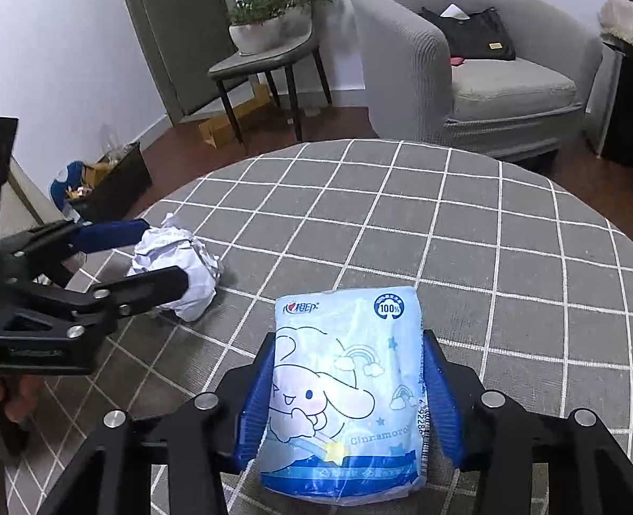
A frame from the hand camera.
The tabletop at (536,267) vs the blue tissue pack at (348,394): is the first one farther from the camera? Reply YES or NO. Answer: YES.
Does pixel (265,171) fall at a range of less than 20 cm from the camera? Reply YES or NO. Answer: NO.
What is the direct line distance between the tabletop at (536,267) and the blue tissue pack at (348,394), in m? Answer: About 0.126 m.
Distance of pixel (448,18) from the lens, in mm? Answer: About 875 mm.
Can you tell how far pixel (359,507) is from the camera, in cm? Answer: About 9.8 cm.
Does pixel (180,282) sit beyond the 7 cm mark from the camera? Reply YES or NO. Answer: YES.
